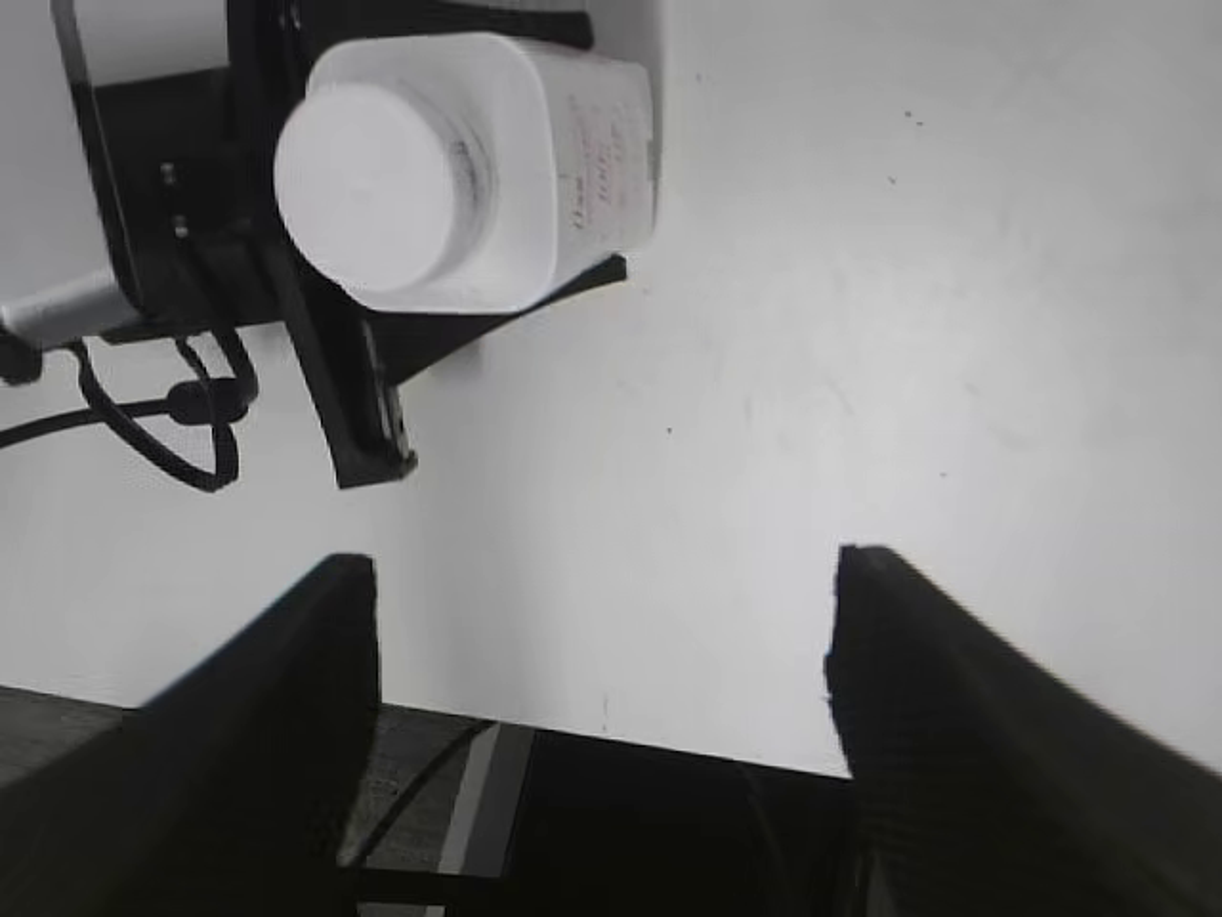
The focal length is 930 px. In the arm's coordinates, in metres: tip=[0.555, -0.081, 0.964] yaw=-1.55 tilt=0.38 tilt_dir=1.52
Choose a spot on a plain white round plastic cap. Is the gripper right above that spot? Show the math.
Plain white round plastic cap: at (367, 182)
Where the gripper would land: (821, 282)
Offset right in the image ~ -0.070 m
Offset up in the image ~ 0.043 m
Image right, in the arm's axes = (cos(yaw), sin(yaw)) = (cos(-1.55), sin(-1.55)) = (0.021, -1.000)
Image up, in the arm's axes = (-sin(yaw), cos(yaw)) = (1.000, 0.021)
Move = offset right * image right + offset up * image up = -0.070 * (0.021, -1.000) + 0.043 * (1.000, 0.021) = (0.042, 0.071) m
Goal = tip + move = (0.555, -0.081) + (0.042, 0.071) = (0.597, -0.010) m
Distance to move = sqrt(0.042**2 + 0.071**2) = 0.082 m
Lined up (within 0.02 m)? 0.082 >= 0.02, so no
